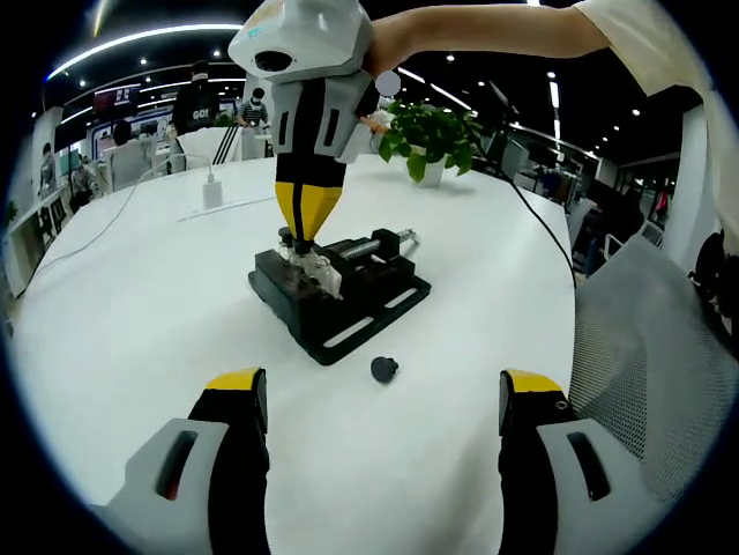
Pick the farther one: the spot at pixel [390, 258] or the spot at pixel [286, 371].
spot at pixel [390, 258]
Assess if the spot at pixel [405, 137] is at a larger distance from the camera than the spot at pixel [411, 74]. (yes/no)
no
Estimate the distance between the camera and the spot at pixel [464, 169]. (in metres) Digits only.
0.716
I want to know how far the spot at pixel [464, 169] is from the spot at pixel [301, 285]. (in metres) Digits only.
0.723
Of the two, the spot at pixel [410, 310] and the spot at pixel [301, 285], which is closest to the camera?
spot at pixel [301, 285]
How far is the spot at pixel [390, 258] from the spot at pixel [286, 371], in metres? Digits only.
0.162
Distance of the spot at pixel [411, 74] relative to the spot at pixel [410, 310], in metres? Digits only.
5.620
